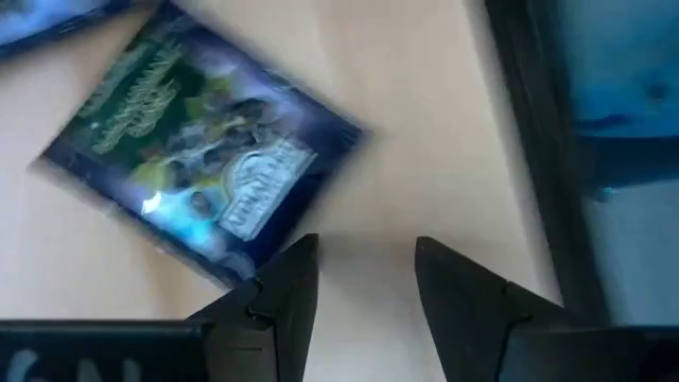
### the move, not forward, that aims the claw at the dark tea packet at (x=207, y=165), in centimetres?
left by 4.9; up by 2.9

